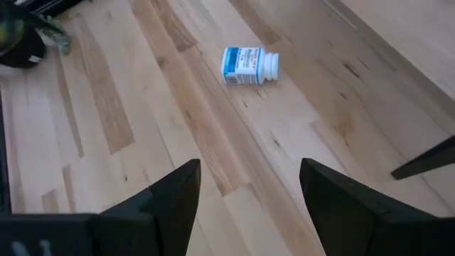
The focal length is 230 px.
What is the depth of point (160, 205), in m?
0.063
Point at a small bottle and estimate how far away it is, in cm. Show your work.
Location: (250, 65)
Edges: (222, 65), (278, 65)
Size in pixels = 278 − 222 = 56 px
Actual size ≈ 8.2 cm
Distance from the camera = focal length × actual size / size in pixels = 230 × 8.2 / 56 = 33.7 cm
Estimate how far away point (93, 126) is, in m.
0.402
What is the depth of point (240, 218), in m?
0.302
